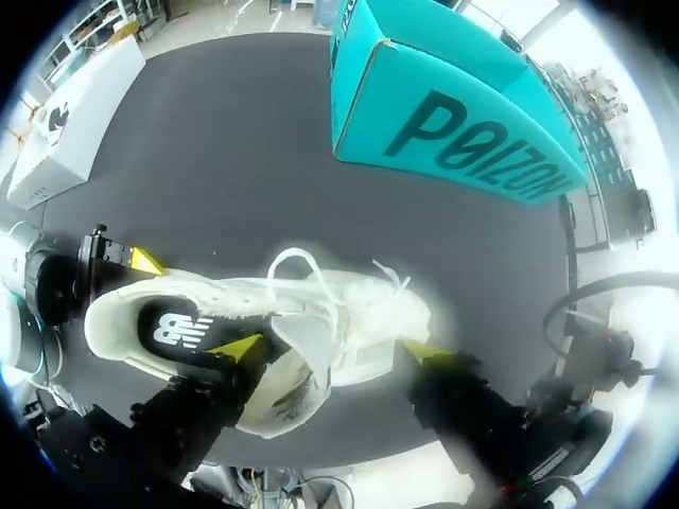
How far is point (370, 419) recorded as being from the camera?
0.215 meters

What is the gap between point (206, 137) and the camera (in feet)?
0.701

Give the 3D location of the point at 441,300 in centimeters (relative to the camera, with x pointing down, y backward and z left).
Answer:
(5.3, -24.5, -13.3)

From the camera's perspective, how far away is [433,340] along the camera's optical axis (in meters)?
0.238

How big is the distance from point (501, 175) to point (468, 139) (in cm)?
10.8

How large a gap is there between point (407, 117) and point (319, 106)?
0.462 ft

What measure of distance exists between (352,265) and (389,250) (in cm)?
4.5

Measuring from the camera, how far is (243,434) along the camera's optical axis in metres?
0.187

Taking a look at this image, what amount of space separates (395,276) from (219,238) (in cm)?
18.9

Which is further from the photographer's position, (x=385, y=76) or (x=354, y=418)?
(x=354, y=418)

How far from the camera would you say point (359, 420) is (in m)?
0.213

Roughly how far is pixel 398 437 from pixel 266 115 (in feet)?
1.485

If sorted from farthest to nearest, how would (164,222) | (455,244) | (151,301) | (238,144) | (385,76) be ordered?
1. (455,244)
2. (238,144)
3. (164,222)
4. (151,301)
5. (385,76)

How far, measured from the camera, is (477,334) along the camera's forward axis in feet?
0.826

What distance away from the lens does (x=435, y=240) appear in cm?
25.0

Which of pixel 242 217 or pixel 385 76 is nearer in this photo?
pixel 385 76

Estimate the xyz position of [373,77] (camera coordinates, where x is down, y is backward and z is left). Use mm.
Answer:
(-124, -116, -29)

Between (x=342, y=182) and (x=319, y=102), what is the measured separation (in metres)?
0.125

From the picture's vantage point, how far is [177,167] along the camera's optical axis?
0.671 ft

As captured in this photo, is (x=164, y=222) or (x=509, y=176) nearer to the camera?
(x=164, y=222)

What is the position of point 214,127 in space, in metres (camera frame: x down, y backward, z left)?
(-0.161, -0.217, 0.146)

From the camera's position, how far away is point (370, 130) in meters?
0.181

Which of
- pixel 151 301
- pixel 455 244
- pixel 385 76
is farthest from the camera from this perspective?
pixel 455 244
